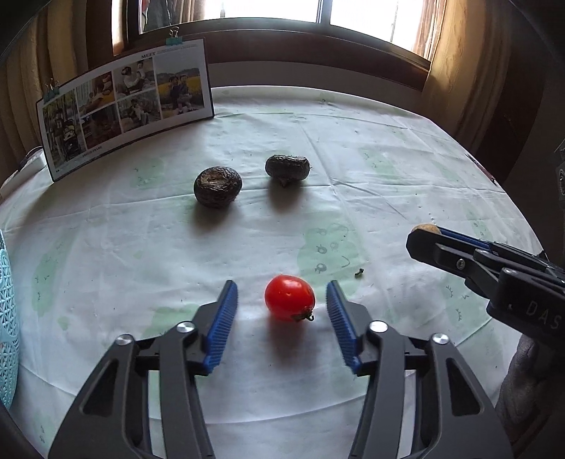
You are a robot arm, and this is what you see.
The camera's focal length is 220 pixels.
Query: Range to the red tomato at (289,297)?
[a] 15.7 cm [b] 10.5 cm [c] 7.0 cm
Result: [b]
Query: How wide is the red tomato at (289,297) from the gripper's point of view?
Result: 2.6 cm
